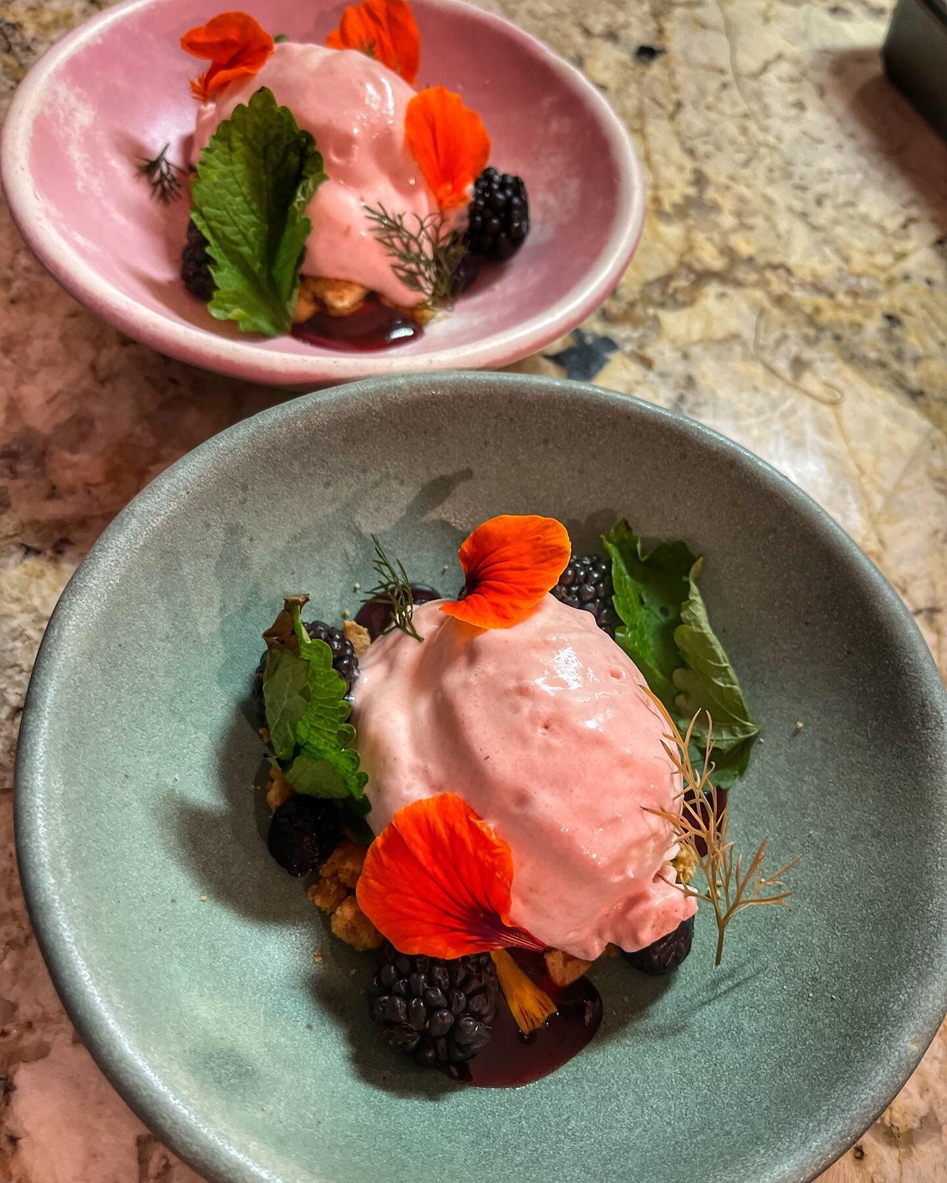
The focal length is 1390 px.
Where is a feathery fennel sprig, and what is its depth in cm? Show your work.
Location: (713, 838)
Endpoints: (644, 686), (741, 911)
Size in pixels = sqrt((741 - 644)^2 + (911 - 686)^2) = 245 px
True size: about 4.2 cm
Distance = focal length * true size / size in pixels = 1390 * 4.2 / 245 = 23.8 cm
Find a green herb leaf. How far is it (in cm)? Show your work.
Location: (679, 645)
Endpoints: (619, 522), (740, 775)
Size in pixels = sqrt((740 - 619)^2 + (775 - 522)^2) = 280 px
True size: about 5.3 cm
Distance = focal length * true size / size in pixels = 1390 * 5.3 / 280 = 26.3 cm
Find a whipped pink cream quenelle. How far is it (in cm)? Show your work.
Location: (534, 765)
Endpoints: (396, 631), (676, 925)
Size in pixels = sqrt((676 - 396)^2 + (925 - 631)^2) = 406 px
True size: about 6.8 cm
Distance = focal length * true size / size in pixels = 1390 * 6.8 / 406 = 23.3 cm
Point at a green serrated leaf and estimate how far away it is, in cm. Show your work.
Location: (257, 212)
Endpoints: (252, 330), (264, 87)
Size in pixels = sqrt((264 - 252)^2 + (330 - 87)^2) = 243 px
True size: about 5.2 cm
Distance = focal length * true size / size in pixels = 1390 * 5.2 / 243 = 29.7 cm
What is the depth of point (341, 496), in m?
0.264
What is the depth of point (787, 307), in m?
0.360
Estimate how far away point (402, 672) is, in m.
0.247
